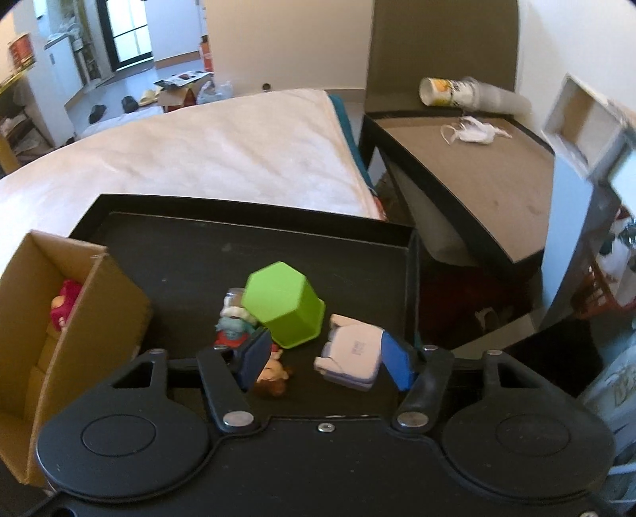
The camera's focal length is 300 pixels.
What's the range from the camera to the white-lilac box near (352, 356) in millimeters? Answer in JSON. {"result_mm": 191}
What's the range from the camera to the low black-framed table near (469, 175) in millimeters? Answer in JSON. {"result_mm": 406}
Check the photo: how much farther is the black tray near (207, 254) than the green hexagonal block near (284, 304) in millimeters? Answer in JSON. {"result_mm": 86}
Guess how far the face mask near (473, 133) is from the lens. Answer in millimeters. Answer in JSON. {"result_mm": 467}
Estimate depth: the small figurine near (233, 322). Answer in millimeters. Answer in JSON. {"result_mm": 223}
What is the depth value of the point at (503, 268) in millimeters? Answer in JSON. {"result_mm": 269}
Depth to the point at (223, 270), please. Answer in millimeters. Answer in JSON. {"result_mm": 276}
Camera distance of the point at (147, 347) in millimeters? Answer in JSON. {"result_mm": 228}
